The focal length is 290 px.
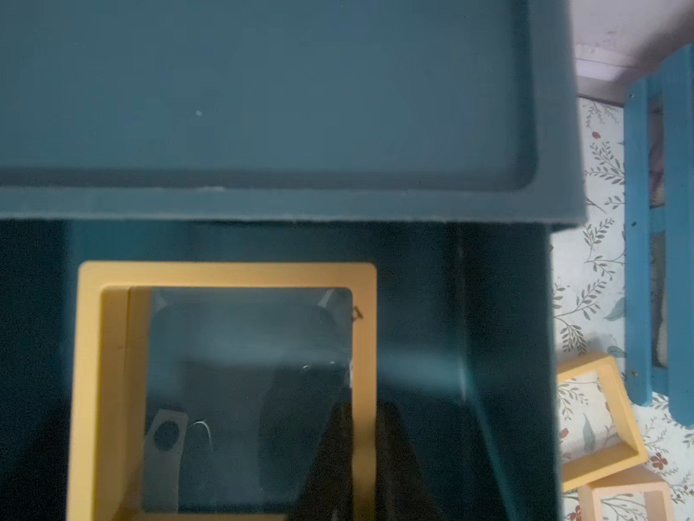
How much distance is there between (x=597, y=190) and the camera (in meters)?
0.283

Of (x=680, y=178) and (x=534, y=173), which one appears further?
(x=680, y=178)

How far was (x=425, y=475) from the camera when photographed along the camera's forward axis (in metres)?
0.141

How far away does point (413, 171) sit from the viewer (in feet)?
0.222

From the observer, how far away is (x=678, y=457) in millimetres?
263

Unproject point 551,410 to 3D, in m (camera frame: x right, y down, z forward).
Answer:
(0.053, 0.036, 0.072)

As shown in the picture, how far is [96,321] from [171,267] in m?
0.029

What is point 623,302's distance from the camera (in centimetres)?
27.5

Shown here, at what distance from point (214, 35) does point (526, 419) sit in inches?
5.19

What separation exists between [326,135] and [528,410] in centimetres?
9.3

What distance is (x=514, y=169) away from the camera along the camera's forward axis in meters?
0.067

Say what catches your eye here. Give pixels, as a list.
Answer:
- yellow brooch box (220, 275)

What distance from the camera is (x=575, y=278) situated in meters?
0.278

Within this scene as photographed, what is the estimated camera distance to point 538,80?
6.3 centimetres

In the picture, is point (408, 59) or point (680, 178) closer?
point (408, 59)

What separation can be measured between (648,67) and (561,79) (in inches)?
15.23

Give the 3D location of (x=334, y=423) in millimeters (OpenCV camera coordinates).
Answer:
(-3, 42, 82)

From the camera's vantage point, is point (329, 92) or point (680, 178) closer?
point (329, 92)
